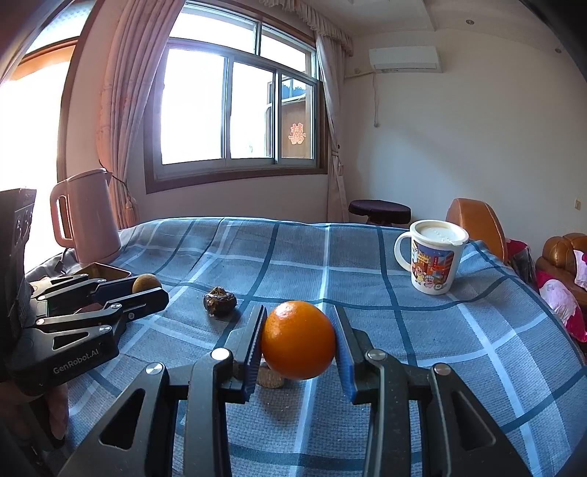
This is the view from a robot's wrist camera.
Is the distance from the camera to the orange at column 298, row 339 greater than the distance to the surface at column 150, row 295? Nope.
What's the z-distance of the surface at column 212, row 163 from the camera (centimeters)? 139.4 cm.
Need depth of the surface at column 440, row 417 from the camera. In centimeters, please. 4.2 cm.
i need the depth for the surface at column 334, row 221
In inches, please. 97.9 in.
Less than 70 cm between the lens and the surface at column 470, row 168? Nope.
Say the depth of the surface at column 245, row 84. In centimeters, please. 139.5 cm.
